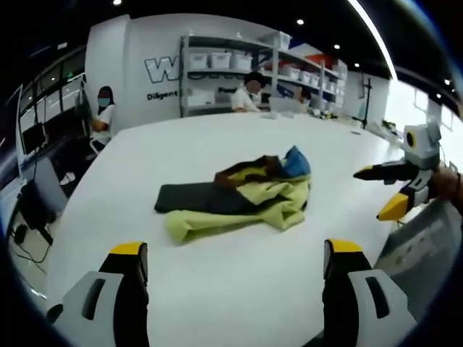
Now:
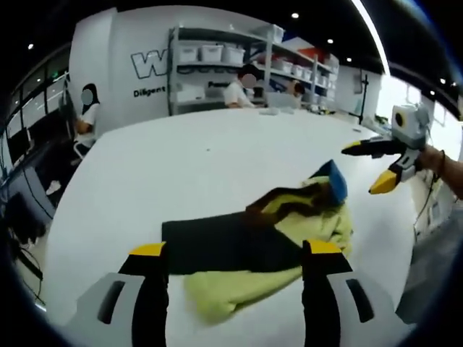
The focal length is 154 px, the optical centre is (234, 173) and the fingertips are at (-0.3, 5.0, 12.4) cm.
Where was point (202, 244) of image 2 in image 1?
[184, 196]
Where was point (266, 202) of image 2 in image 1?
[233, 172]
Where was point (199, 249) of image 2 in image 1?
[181, 199]
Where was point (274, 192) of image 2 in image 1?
[239, 166]
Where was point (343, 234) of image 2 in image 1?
[295, 201]
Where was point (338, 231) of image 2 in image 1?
[289, 198]
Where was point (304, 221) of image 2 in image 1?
[257, 185]
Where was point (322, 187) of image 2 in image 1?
[269, 160]
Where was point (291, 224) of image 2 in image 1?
[248, 187]
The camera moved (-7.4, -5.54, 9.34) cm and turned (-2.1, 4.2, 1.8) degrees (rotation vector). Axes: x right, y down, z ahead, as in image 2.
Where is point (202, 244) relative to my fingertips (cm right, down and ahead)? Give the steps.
Match in image 1: (184, 196)
Lens distortion: too large to triangulate
Depth ≈ 18.6 cm
Right of the camera ≈ -4.2 cm
Down from the camera ≈ 9.5 cm
From the fingertips = (right, down, depth) − fingertips = (-4.2, 9.5, 18.6) − (-0.3, 5.0, 12.4) = (-3.9, 4.5, 6.2) cm
If I closed now, would that point be between the fingertips? no
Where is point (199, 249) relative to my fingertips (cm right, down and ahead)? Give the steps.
Match in image 1: (181, 199)
Lens distortion: too large to triangulate
Depth ≈ 17.9 cm
Right of the camera ≈ -4.6 cm
Down from the camera ≈ 10.0 cm
From the fingertips = (right, down, depth) − fingertips = (-4.6, 10.0, 17.9) − (-0.3, 5.0, 12.4) = (-4.3, 5.0, 5.5) cm
If I closed now, would that point be between the fingertips? no
